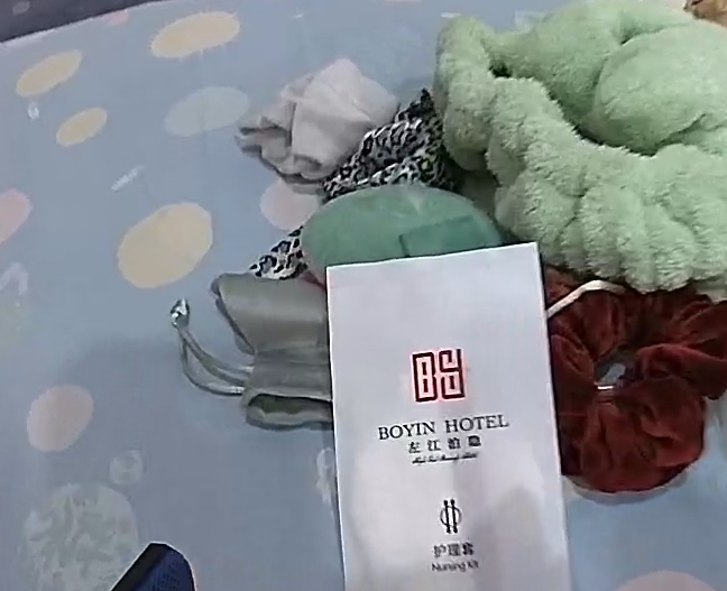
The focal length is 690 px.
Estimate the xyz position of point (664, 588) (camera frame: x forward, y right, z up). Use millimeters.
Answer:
(182, 90, -89)

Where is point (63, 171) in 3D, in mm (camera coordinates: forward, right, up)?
(346, -164, 68)

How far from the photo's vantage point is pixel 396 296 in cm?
21.9

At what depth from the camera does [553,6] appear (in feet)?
1.338

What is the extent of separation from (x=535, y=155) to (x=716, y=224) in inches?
2.35

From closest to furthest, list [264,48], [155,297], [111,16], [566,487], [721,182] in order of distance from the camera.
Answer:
[721,182] → [566,487] → [155,297] → [264,48] → [111,16]

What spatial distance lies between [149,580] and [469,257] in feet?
0.491

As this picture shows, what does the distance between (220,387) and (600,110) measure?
164 mm

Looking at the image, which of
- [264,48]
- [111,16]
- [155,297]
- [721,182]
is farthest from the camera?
[111,16]

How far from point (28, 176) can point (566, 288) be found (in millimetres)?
292

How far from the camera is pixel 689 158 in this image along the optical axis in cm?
19.3

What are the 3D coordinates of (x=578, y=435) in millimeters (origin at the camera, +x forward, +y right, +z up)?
(201, 65, -43)

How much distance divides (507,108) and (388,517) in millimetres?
134

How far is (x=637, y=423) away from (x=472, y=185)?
0.379 ft

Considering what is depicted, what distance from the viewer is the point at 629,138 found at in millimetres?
217

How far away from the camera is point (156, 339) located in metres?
0.265

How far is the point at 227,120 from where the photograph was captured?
35.2 centimetres

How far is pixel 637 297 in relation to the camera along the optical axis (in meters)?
0.213

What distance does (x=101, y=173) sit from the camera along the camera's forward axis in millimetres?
339

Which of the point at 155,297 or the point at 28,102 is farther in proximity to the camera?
the point at 28,102

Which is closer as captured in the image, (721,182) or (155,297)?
(721,182)

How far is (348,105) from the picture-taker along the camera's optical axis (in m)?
0.292

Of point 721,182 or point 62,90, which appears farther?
point 62,90
